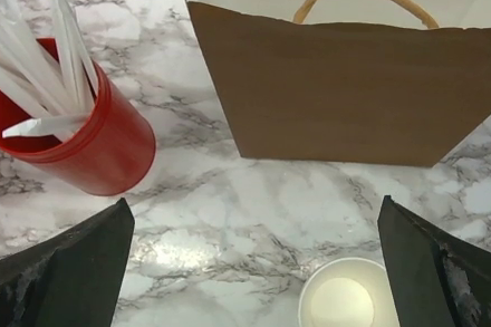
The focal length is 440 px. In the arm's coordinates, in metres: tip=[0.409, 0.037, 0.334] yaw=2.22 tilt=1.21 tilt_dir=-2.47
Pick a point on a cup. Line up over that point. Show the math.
Cup: at (349, 325)
Going straight down, the gripper lands at: (281, 278)
Offset right in the image ≈ 0.066 m
Offset up in the image ≈ -0.046 m
Image right, in the arm's axes = (cos(yaw), sin(yaw)) = (cos(2.22), sin(2.22)) = (-0.605, 0.797)
Image up, in the arm's axes = (-sin(yaw), cos(yaw)) = (-0.797, -0.605)
Move = offset right × image right + offset up × image up = 0.066 × (-0.605, 0.797) + (-0.046) × (-0.797, -0.605) = (-0.003, 0.080) m
New position = tip + move = (0.409, 0.037) + (-0.003, 0.080) = (0.406, 0.117) m
Distance to move = √((-0.003)² + 0.080²) = 0.080 m
Lined up before the move (within 0.02 m)? 0.080 ≥ 0.02, so no
